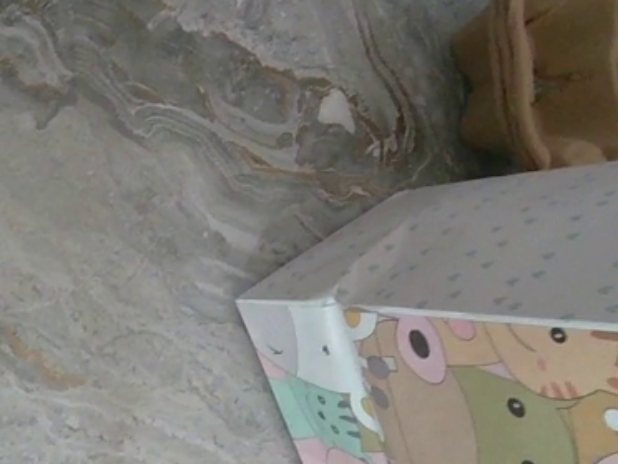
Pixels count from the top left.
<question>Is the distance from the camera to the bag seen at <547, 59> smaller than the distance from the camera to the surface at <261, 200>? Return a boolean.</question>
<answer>false</answer>
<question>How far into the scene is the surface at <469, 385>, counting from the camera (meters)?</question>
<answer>The camera is 0.18 m from the surface at <469, 385>.</answer>
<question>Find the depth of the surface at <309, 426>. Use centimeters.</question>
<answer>The depth is 25 cm.</answer>
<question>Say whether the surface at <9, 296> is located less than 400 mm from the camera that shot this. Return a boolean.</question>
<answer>true</answer>
